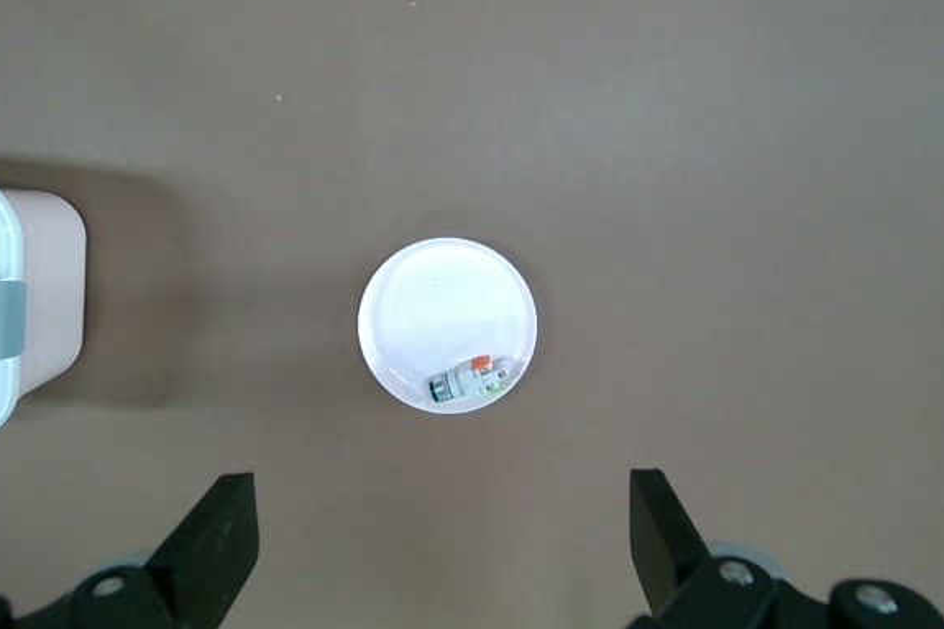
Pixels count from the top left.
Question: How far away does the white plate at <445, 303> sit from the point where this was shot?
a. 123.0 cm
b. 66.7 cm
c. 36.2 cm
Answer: b. 66.7 cm

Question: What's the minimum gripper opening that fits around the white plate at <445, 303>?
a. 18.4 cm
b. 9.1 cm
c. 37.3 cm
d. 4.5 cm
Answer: a. 18.4 cm

